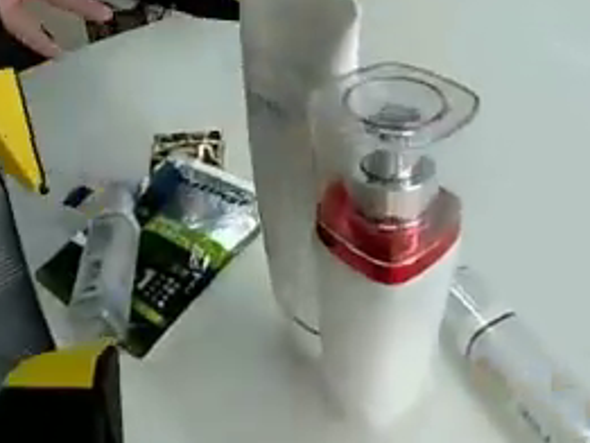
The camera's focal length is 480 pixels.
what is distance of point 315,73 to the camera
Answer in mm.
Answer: Approx. 136 millimetres.
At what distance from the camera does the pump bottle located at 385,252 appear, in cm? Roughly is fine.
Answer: Approx. 13 centimetres.
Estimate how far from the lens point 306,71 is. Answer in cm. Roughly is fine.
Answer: Approx. 14 centimetres.
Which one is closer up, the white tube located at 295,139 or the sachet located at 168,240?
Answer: The white tube.
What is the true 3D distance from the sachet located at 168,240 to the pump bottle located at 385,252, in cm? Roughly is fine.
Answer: Approx. 21 centimetres.
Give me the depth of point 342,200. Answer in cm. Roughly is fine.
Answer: Approx. 14 centimetres.
